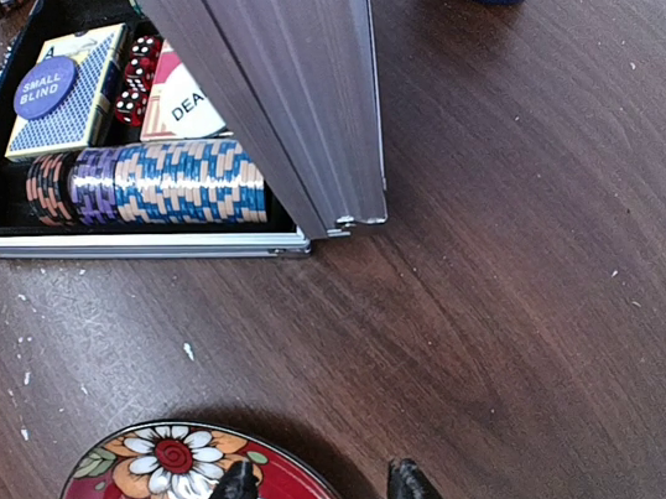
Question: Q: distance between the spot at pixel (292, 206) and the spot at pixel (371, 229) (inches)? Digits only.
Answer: 3.3

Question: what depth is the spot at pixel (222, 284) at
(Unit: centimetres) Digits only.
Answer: 19.9

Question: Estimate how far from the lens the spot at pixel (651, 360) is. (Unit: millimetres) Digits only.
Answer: 189

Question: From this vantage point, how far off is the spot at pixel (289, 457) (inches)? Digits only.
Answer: 6.3

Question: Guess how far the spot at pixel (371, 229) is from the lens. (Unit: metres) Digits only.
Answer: 0.207

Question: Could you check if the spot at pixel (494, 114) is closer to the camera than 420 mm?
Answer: yes

